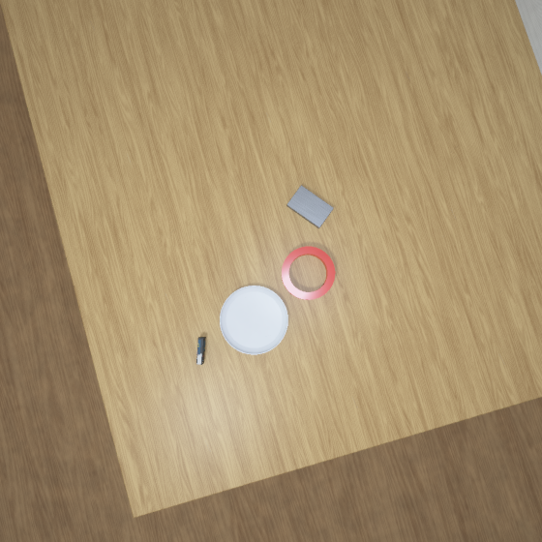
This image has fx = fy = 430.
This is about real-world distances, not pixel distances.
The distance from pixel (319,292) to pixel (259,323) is 0.13 metres.
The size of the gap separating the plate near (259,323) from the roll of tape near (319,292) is 0.02 metres.
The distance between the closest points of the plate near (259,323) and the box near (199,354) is 0.03 metres.
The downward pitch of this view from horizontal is 86°.
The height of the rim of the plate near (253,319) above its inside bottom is 0.01 metres.
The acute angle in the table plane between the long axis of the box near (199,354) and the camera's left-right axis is 87°.
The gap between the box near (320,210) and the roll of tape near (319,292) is 0.04 metres.
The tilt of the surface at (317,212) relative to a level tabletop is 0°.
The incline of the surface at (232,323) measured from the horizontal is 0°.
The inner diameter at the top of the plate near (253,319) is 0.13 metres.
